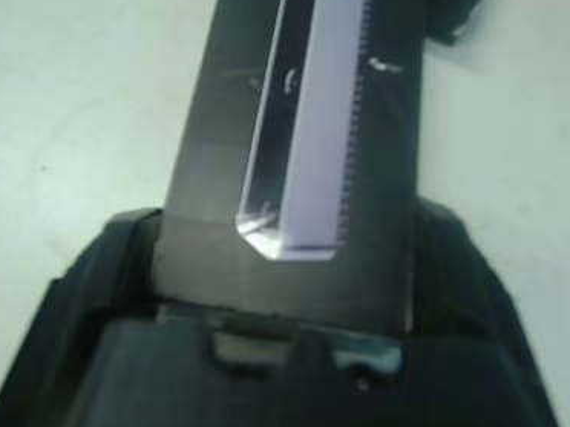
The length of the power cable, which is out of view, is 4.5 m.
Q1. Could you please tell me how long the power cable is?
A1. The power cable is 4.5 m long.

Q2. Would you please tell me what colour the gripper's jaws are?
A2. The gripper's jaws are black.

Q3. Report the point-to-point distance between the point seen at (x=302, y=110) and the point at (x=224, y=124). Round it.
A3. around 0.02 metres

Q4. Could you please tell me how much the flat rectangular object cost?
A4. I can't tell from the photo.

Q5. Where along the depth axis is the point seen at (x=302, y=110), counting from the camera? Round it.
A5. around 0.11 metres

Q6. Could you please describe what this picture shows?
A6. A slightly blurry close-up shows a dark, flat rectangular object with a pale strip and small tick-like marks on it, held between black gripper jaws above a light surface.

